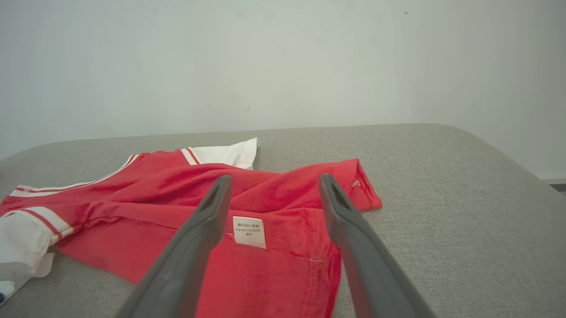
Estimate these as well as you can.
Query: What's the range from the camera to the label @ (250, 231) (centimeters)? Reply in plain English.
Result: The estimated depth of the label @ (250, 231) from the camera is 18.3 centimeters.
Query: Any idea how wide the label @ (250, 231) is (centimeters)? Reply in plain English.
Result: To grasp the label @ (250, 231), the gripper must open about 2.6 centimeters.
